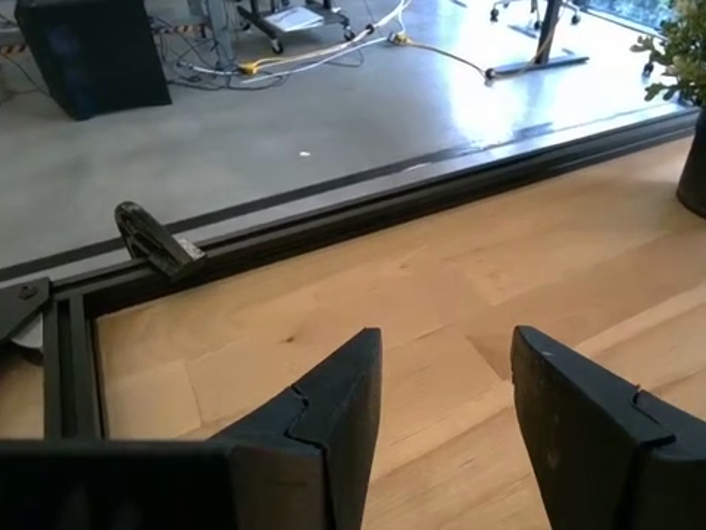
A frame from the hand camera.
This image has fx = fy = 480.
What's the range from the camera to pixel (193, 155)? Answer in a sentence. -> The camera is 2094 millimetres from pixel (193, 155).
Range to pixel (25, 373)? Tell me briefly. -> About 257 millimetres from the camera.
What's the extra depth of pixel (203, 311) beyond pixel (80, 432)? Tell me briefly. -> Something like 68 millimetres.
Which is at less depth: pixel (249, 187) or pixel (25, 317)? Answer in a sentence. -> Pixel (25, 317) is nearer the lens.
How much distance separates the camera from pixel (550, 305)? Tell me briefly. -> Estimated at 294 millimetres.
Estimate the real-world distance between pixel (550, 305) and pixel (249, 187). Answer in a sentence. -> My estimate is 1728 millimetres.
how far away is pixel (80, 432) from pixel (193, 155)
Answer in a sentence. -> It comes to 2021 millimetres.
